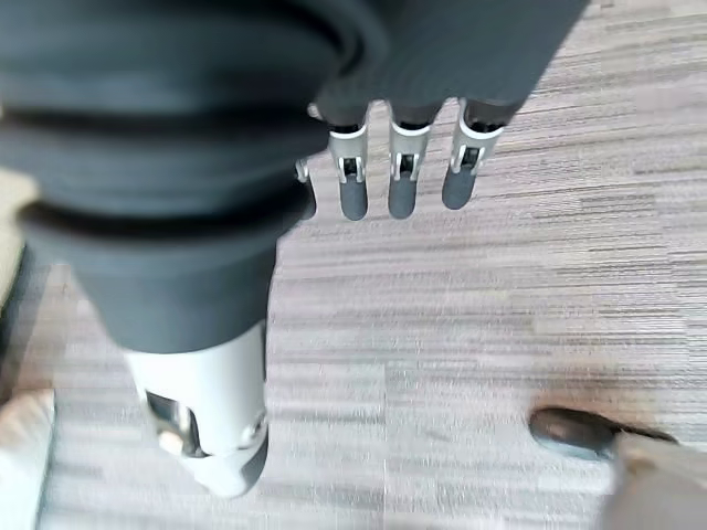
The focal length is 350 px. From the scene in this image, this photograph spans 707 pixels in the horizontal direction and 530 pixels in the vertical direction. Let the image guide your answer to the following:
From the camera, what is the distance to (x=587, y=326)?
54.9 centimetres

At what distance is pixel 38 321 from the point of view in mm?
804

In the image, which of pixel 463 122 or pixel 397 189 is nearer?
pixel 463 122

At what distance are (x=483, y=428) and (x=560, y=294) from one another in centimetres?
25.1

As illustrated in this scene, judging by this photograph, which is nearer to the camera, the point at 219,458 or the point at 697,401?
the point at 219,458

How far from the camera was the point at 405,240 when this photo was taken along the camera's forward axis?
65.5 centimetres

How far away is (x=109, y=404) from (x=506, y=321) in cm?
76.9

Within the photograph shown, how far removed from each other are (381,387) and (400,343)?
80 mm

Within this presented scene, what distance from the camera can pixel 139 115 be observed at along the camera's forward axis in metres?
0.042

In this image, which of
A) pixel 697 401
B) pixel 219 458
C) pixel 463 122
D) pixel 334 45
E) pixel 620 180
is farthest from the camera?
pixel 620 180

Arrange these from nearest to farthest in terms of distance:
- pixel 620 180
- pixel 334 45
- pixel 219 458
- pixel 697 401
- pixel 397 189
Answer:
pixel 334 45
pixel 219 458
pixel 397 189
pixel 697 401
pixel 620 180

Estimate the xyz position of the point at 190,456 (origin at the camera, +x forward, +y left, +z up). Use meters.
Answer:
(0.073, 0.031, -0.037)

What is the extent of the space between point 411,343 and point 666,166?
0.526 metres

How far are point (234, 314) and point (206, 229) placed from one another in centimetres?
1.7

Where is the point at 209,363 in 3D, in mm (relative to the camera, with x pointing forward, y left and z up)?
(63, 23, -15)

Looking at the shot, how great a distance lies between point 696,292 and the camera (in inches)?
20.70

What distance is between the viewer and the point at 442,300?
0.609 metres

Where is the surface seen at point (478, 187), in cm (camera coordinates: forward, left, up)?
(65.0, -26.4, 17.8)

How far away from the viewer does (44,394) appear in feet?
2.413

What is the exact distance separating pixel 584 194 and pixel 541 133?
144 millimetres

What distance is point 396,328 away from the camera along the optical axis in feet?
2.022

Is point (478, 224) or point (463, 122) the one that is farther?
point (478, 224)

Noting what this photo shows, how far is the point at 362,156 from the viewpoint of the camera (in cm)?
15.0
